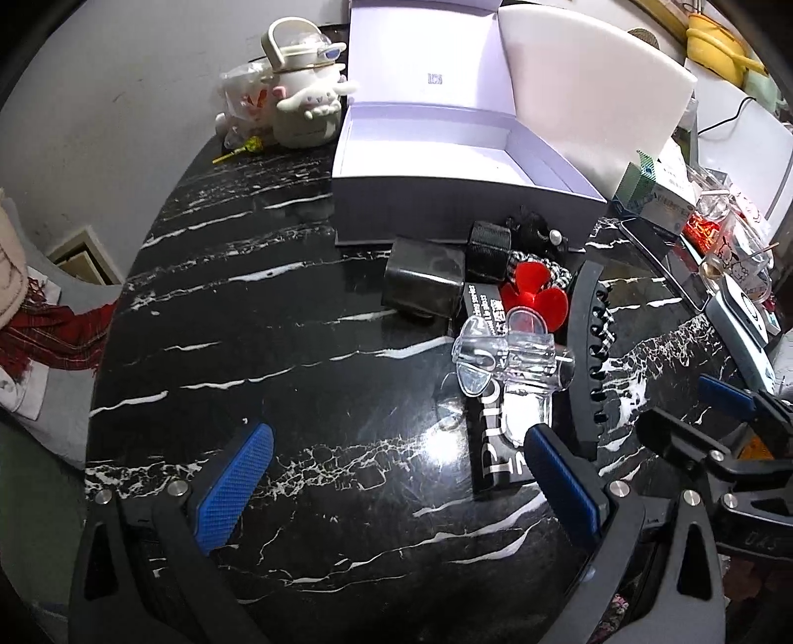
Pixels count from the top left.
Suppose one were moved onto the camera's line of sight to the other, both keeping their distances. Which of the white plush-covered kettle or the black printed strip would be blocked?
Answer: the white plush-covered kettle
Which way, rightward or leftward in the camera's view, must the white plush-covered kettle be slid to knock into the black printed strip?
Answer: rightward
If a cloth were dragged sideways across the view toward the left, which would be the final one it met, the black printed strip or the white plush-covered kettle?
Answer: the white plush-covered kettle
